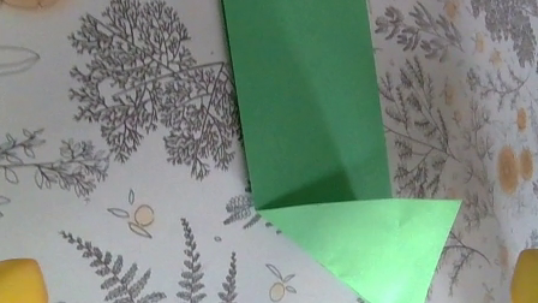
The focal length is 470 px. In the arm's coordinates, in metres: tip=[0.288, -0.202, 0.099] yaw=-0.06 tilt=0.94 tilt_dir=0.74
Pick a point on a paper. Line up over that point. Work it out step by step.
Paper: pixel (297, 27)
Where the gripper would land: (104, 243)
Offset right in the picture ≈ 0.086 m
Offset up in the picture ≈ 0.090 m
Picture right, in the arm's axes = (cos(yaw), sin(yaw)) = (cos(-0.06), sin(-0.06)) = (0.998, -0.060)
Picture up, in the arm's axes = (-sin(yaw), cos(yaw)) = (0.060, 0.998)
Move = offset right × picture right + offset up × picture up = 0.086 × (0.998, -0.060) + 0.090 × (0.060, 0.998) = (0.091, 0.085) m
New position = tip + move = (0.288, -0.202) + (0.091, 0.085) = (0.379, -0.117) m
Length of the move = √(0.091² + 0.085²) = 0.125 m
Lined up before moving (within 0.02 m)? 0.125 ≥ 0.02, so no
